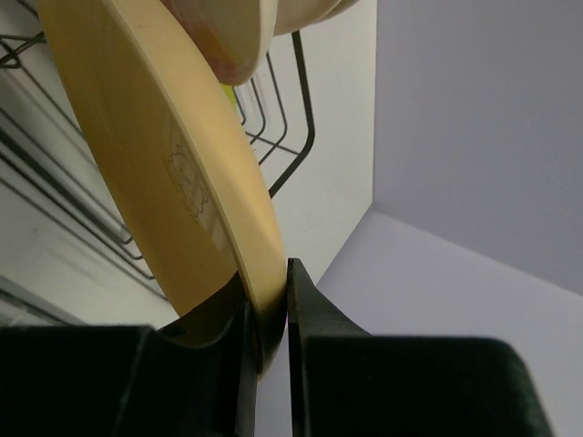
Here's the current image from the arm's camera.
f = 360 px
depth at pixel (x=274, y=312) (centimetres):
11.1
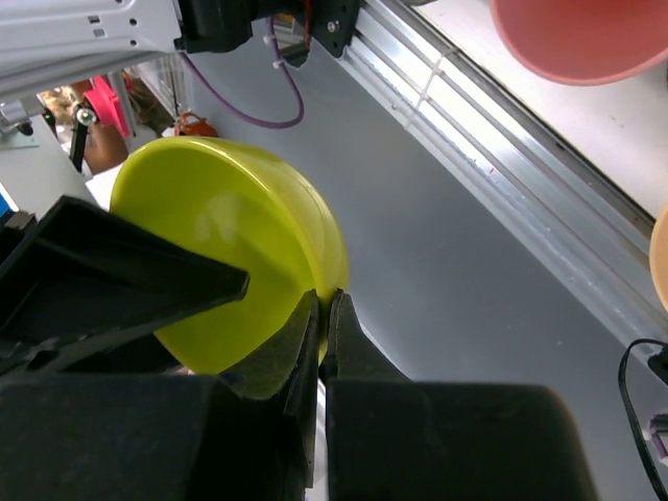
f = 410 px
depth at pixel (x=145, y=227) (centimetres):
18.7
